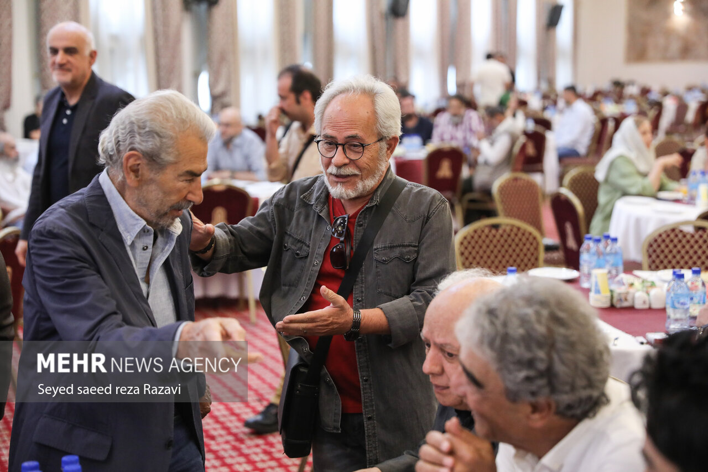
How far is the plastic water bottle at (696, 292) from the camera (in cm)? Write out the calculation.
Edge pixels: (694, 267), (698, 324)
Physical size ≈ 21.9 cm
Size in the image = √((698 − 694)² + (324 − 267)²) = 57 px
Focal length ≈ 750 px
Depth = focal length × physical size / size in the image = 750 × 21.9 / 57 = 288.2 cm
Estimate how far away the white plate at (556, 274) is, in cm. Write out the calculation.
Edge pixels: (527, 271), (579, 275)
Physical size ≈ 23.8 cm
Size in the image = √((579 − 527)² + (275 − 271)²) = 52 px
Depth = focal length × physical size / size in the image = 750 × 23.8 / 52 = 343.3 cm
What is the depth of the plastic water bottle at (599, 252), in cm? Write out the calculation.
Edge pixels: (598, 236), (599, 268)
Physical size ≈ 15.4 cm
Size in the image = √((599 − 598)² + (268 − 236)²) = 32 px
Depth = focal length × physical size / size in the image = 750 × 15.4 / 32 = 360.9 cm
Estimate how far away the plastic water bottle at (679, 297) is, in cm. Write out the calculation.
Edge pixels: (678, 269), (677, 331)
Physical size ≈ 23.2 cm
Size in the image = √((678 − 677)² + (331 − 269)²) = 62 px
Depth = focal length × physical size / size in the image = 750 × 23.2 / 62 = 280.6 cm
